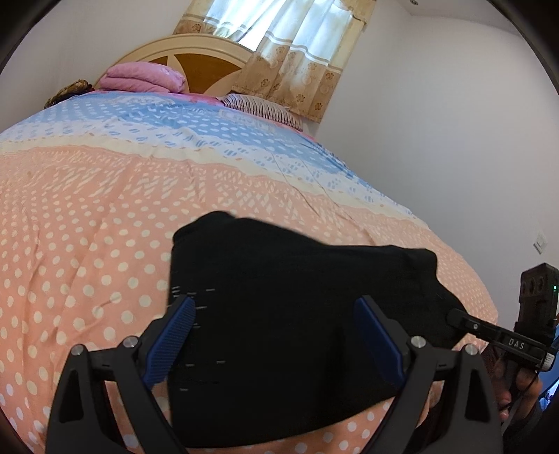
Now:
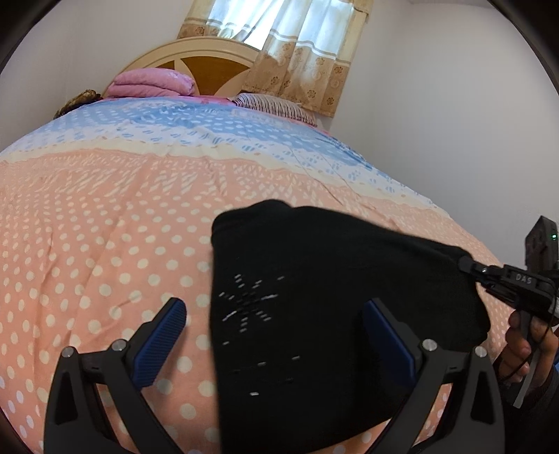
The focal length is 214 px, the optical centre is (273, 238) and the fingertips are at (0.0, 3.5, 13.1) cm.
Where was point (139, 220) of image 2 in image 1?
[120, 223]
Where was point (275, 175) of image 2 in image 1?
[254, 182]
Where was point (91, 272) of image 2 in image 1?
[76, 272]
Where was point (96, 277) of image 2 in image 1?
[81, 278]
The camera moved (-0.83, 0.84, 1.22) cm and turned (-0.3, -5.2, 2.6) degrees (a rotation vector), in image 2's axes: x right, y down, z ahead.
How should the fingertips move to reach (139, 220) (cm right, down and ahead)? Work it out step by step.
Same point in image 1: (120, 223)
Lens distortion: too large to triangulate
Depth by eye ≈ 18.3 cm
Right of the camera ≈ -13.4 cm
Down from the camera ≈ -1.8 cm
Offset = (right, down, depth) − fingertips = (-13.4, -1.8, 18.3) − (0.0, 3.5, 13.1) = (-13.4, -5.3, 5.2) cm
Would closing now pinch that exact spot? no
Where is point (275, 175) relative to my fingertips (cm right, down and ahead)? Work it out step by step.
Same point in image 1: (254, 182)
Lens distortion: small
With the camera's turn undone = (254, 182) rotated by (0.3, 5.2, -2.6) degrees = (271, 182)
Disparity in y = 182 − 175 = 7 px, too small to triangulate
Depth by eye ≈ 35.9 cm
Right of the camera ≈ 0.4 cm
Down from the camera ≈ -10.9 cm
Offset = (right, down, depth) − fingertips = (0.4, -10.9, 35.9) − (0.0, 3.5, 13.1) = (0.4, -14.4, 22.8) cm
Would closing now pinch that exact spot? no
